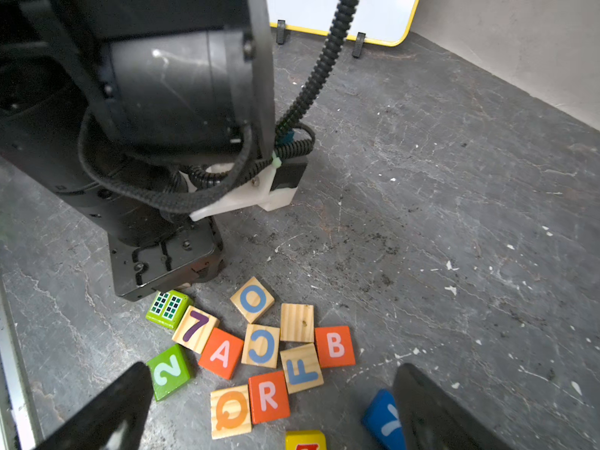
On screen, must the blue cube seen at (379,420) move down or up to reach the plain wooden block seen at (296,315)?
up

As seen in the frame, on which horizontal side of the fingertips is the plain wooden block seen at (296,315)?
right

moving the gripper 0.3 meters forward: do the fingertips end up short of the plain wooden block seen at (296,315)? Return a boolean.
False

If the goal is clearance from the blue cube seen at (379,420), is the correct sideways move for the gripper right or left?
left

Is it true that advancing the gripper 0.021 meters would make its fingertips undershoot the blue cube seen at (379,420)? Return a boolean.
True

